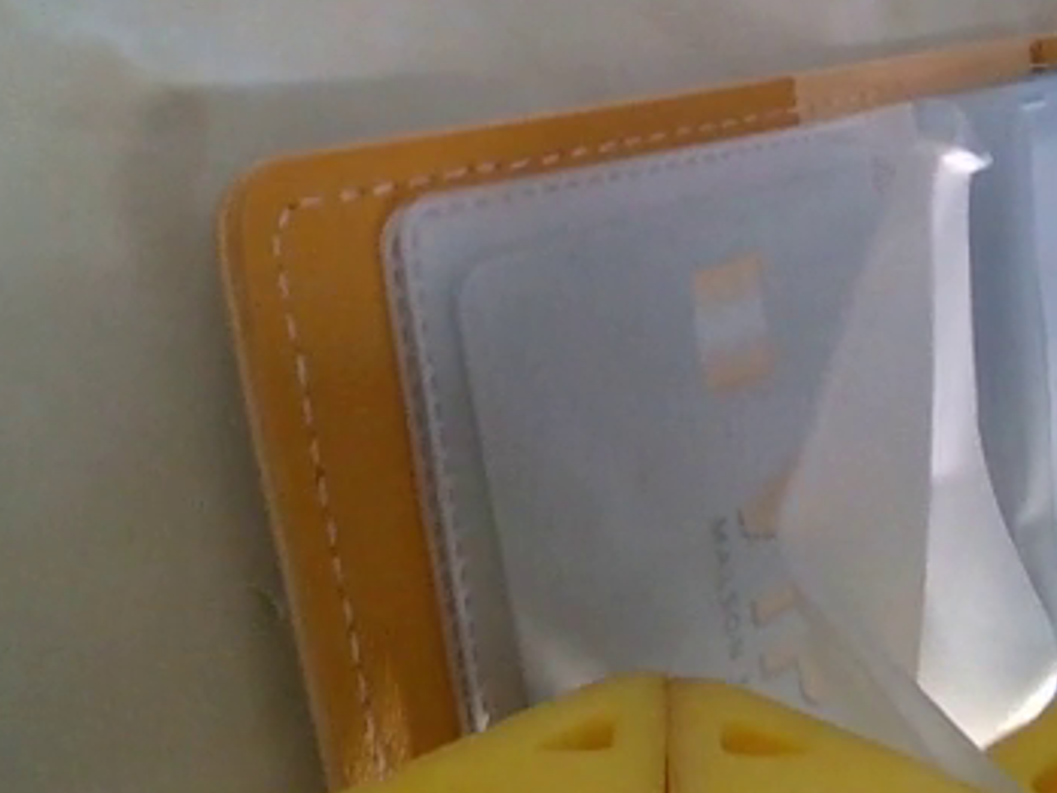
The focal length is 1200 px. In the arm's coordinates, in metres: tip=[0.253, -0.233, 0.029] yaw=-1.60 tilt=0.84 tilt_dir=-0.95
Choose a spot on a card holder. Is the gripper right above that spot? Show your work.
Card holder: pixel (314, 478)
Spot straight below the gripper: (553, 695)
Offset right in the image ≈ -0.026 m
Offset up in the image ≈ 0.021 m
Image right, in the arm's axes = (cos(yaw), sin(yaw)) = (cos(-1.60), sin(-1.60)) = (-0.029, -1.000)
Image up, in the arm's axes = (-sin(yaw), cos(yaw)) = (1.000, -0.029)
Move = offset right · image right + offset up · image up = -0.026 · (-0.029, -1.000) + 0.021 · (1.000, -0.029) = (0.022, 0.025) m
Target = tip + move = (0.253, -0.233) + (0.022, 0.025) = (0.275, -0.208) m
Distance to move = √(0.022² + 0.025²) = 0.033 m
Lined up (within 0.02 m)? 0.033 ≥ 0.02, so no
